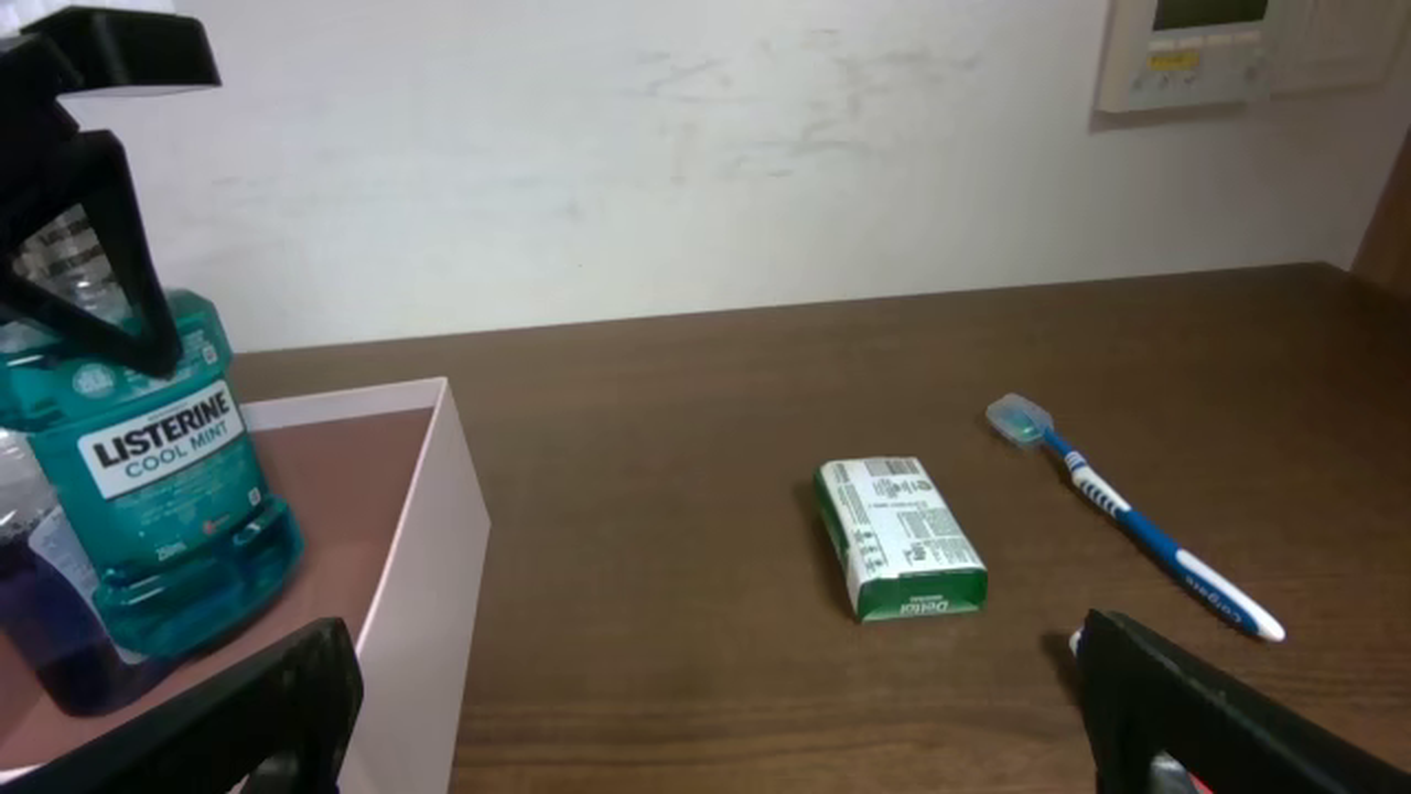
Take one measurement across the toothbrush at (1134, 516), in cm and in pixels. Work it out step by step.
Physical span ≈ 18.6 cm
Endpoints: (997, 401), (1281, 639)
Span in the image = sqrt((1281 - 997)^2 + (639 - 401)^2) = 371 px
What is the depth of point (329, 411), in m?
0.340
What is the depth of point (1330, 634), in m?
0.290
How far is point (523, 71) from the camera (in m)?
0.534
